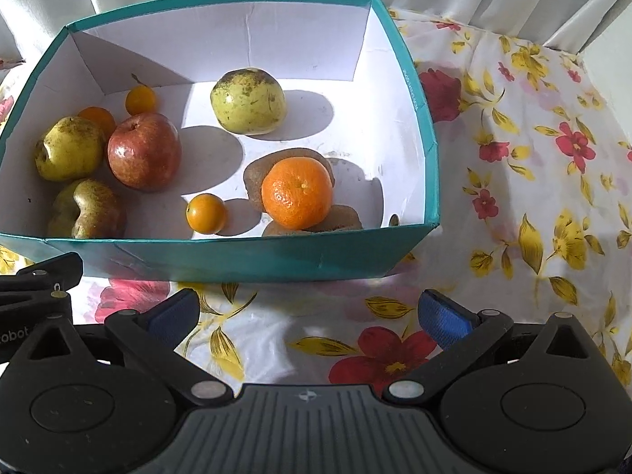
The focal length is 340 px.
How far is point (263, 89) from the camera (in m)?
0.246
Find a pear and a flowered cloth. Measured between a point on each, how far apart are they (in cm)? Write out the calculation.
Pear: pixel (248, 100), depth ≈ 24.4 cm
Flowered cloth: pixel (550, 178), depth ≈ 29.1 cm
Difference across the image ≈ 30.9 cm
Depth difference = 29.1 − 24.4 = 4.7 cm
Total distance = √(difference across the image² + depth difference²) = √(30.9² + 4.7²) = 31.3 cm
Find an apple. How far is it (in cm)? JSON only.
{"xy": [144, 151], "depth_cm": 21.9}
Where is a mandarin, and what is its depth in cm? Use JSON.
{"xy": [295, 191], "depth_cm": 19.8}
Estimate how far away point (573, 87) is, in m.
0.361
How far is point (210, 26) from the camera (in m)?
0.251
